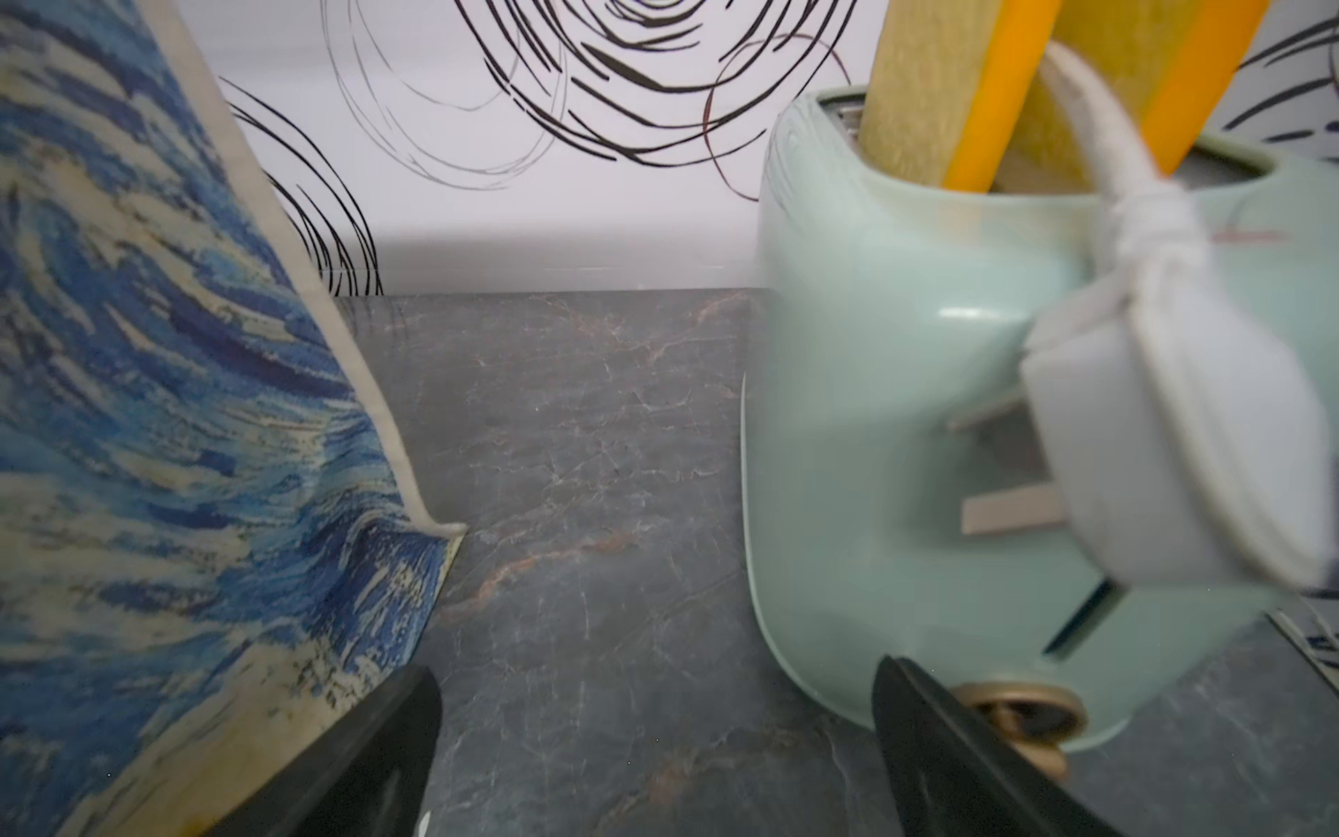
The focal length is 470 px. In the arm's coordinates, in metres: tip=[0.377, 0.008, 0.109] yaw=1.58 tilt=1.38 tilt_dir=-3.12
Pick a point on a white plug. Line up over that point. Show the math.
White plug: pixel (1173, 448)
Going straight down, the gripper lands at: (669, 834)
Gap right in the picture ~ 0.058 m
Gap up in the picture ~ -0.006 m, after correcting for the viewing angle (in raw pixels, the point is above the landing spot)
Picture right, in the arm's axes = (cos(yaw), sin(yaw)) = (cos(1.58), sin(1.58)) = (-0.009, 1.000)
Picture up, in the arm's axes = (-sin(yaw), cos(yaw)) = (-1.000, -0.009)
Move = gap right * picture right + gap up * picture up = 0.058 * (-0.009, 1.000) + (-0.006) * (-1.000, -0.009) = (0.005, 0.058) m
Target = tip + move = (0.377, 0.008) + (0.005, 0.058) = (0.382, 0.066) m
Length of the move = sqrt(0.005**2 + 0.058**2) = 0.058 m
Lined up already (within 0.02 m)? 0.058 >= 0.02, so no
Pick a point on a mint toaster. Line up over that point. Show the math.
Mint toaster: pixel (904, 434)
Going straight down, the gripper lands at: (669, 834)
Gap right in the picture ~ 0.052 m
Gap up in the picture ~ 0.031 m
Picture right, in the arm's axes = (cos(yaw), sin(yaw)) = (cos(1.58), sin(1.58)) = (-0.009, 1.000)
Picture up, in the arm's axes = (-sin(yaw), cos(yaw)) = (-1.000, -0.009)
Move = gap right * picture right + gap up * picture up = 0.052 * (-0.009, 1.000) + 0.031 * (-1.000, -0.009) = (-0.031, 0.052) m
Target = tip + move = (0.377, 0.008) + (-0.031, 0.052) = (0.346, 0.060) m
Length of the move = sqrt((-0.031)**2 + 0.052**2) = 0.061 m
Lined up already (within 0.02 m)? 0.061 >= 0.02, so no
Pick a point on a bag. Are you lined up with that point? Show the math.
Bag: pixel (144, 399)
Going straight down, the gripper lands at: (669, 834)
Gap right in the picture ~ -0.130 m
Gap up in the picture ~ 0.051 m
Picture right, in the arm's axes = (cos(yaw), sin(yaw)) = (cos(1.58), sin(1.58)) = (-0.009, 1.000)
Picture up, in the arm's axes = (-sin(yaw), cos(yaw)) = (-1.000, -0.009)
Move = gap right * picture right + gap up * picture up = -0.130 * (-0.009, 1.000) + 0.051 * (-1.000, -0.009) = (-0.050, -0.130) m
Target = tip + move = (0.377, 0.008) + (-0.050, -0.130) = (0.327, -0.122) m
Length of the move = sqrt((-0.050)**2 + (-0.130)**2) = 0.139 m
Lined up (within 0.02 m)? 0.139 >= 0.02, so no
